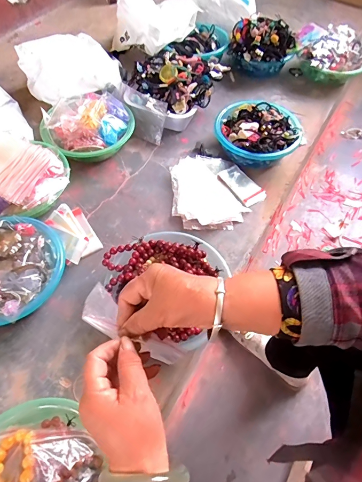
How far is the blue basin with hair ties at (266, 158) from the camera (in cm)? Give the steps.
Opposite edges: (214, 134), (302, 134)
Actual size ≈ 23.9 cm
Apparent size = 302 - 214 = 88 px
Focal length ≈ 320 px
Distance = focal length * actual size / apparent size = 320 * 23.9 / 88 = 86.9 cm
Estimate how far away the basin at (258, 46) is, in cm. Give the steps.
Opposite edges: (228, 46), (296, 45)
Actual size ≈ 22.0 cm
Apparent size = sqrt((296 - 228)^2 + (46 - 45)^2) = 68 px
Distance = focal length * actual size / apparent size = 320 * 22.0 / 68 = 103.5 cm
